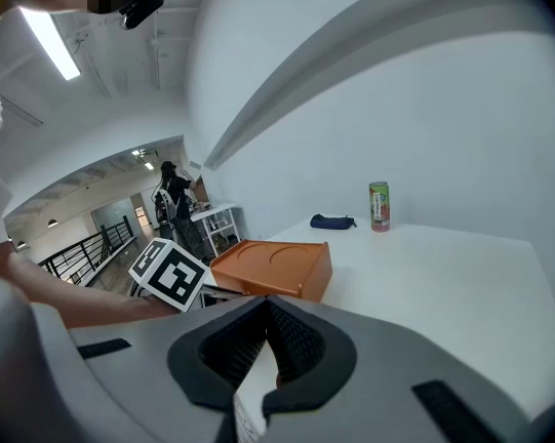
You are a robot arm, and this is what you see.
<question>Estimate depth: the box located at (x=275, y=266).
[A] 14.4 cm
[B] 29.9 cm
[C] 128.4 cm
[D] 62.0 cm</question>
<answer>[B] 29.9 cm</answer>
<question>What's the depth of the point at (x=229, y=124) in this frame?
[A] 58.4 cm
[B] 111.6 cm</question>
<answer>[B] 111.6 cm</answer>
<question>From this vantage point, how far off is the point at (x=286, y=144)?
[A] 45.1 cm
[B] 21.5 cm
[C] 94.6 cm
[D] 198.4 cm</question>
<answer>[C] 94.6 cm</answer>
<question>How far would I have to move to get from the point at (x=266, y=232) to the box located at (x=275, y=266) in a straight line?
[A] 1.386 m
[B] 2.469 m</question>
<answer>[A] 1.386 m</answer>
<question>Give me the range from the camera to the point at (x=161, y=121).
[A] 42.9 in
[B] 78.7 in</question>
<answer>[B] 78.7 in</answer>
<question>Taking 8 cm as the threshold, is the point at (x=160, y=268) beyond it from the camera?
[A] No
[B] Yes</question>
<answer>[B] Yes</answer>
